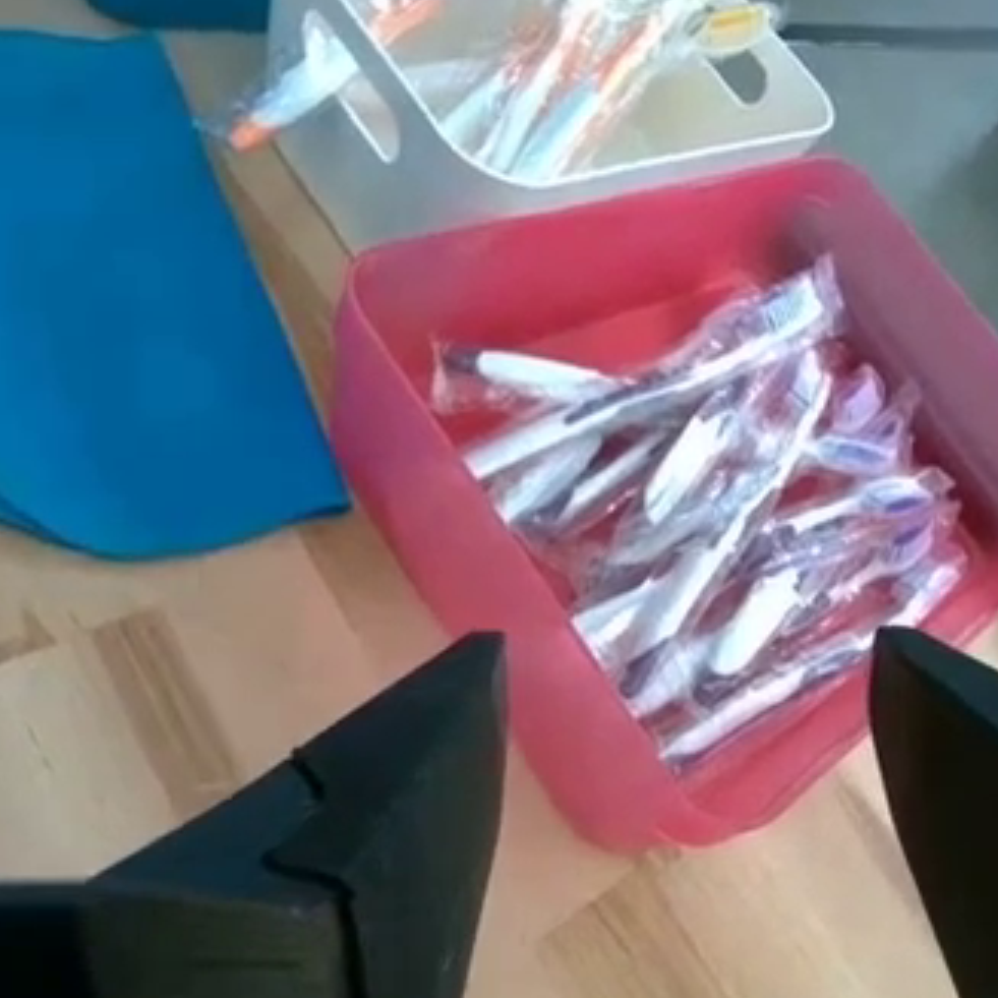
Prompt: how far do the fingers have to go forward to get to the pink bin @ 712,520
Response: 21.2cm or so.

